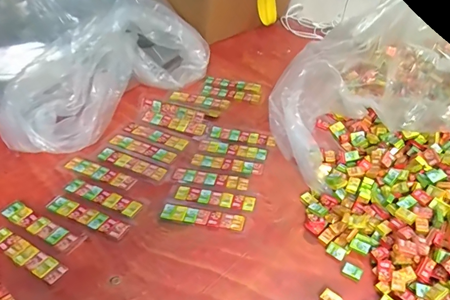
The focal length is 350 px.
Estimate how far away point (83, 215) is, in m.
0.49
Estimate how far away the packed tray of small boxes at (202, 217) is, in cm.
51.0
